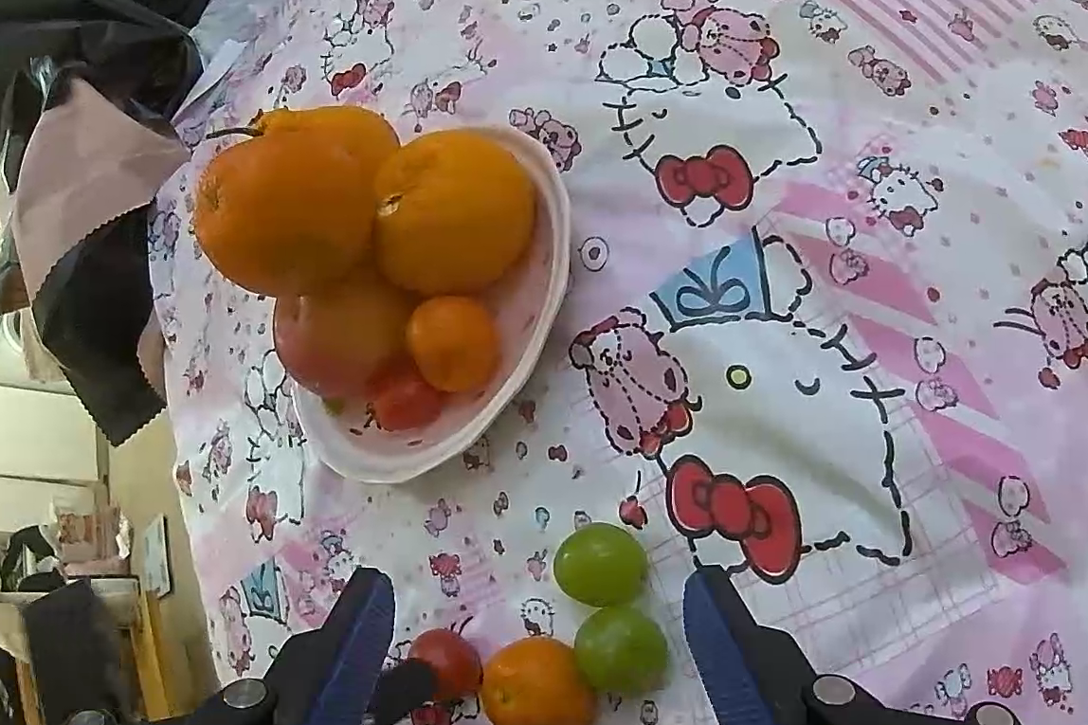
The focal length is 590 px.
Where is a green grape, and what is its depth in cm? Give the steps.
Pixel: (600, 562)
Endpoints: (569, 535), (631, 597)
Apparent size = √((631 - 569)² + (597 - 535)²) = 88 px
True size ≈ 3.3 cm
Distance = focal length × true size / apparent size = 590 × 3.3 / 88 = 22.1 cm
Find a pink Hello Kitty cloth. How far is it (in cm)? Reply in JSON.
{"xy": [927, 121], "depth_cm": 16.3}
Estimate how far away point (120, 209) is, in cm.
49.0
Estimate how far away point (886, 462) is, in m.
0.16
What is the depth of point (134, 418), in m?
0.59
